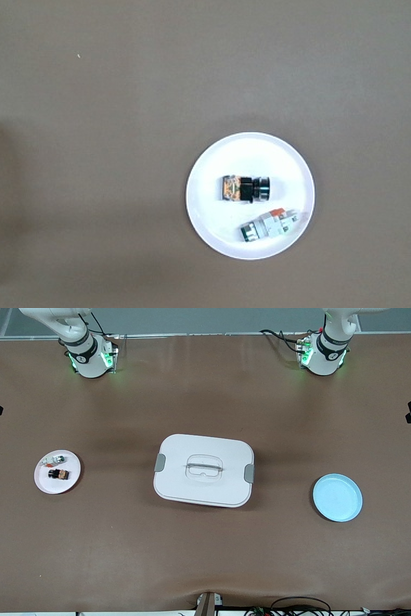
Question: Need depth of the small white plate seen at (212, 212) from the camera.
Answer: That's 61.6 centimeters.

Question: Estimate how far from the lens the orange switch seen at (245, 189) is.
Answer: About 59.6 centimeters.

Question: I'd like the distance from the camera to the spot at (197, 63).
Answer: Its depth is about 61.8 centimeters.

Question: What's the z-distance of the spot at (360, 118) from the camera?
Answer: Estimated at 61.8 centimeters.

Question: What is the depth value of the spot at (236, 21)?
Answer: Looks like 61.6 centimeters.

